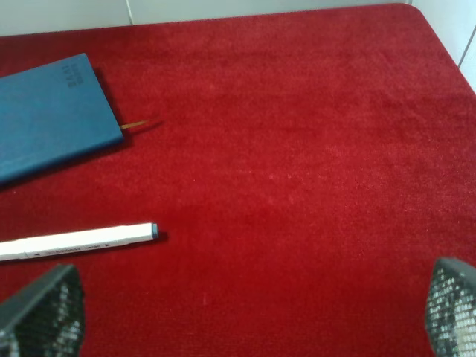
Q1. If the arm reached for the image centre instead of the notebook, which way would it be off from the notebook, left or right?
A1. Right

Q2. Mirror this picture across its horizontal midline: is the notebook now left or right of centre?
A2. Left

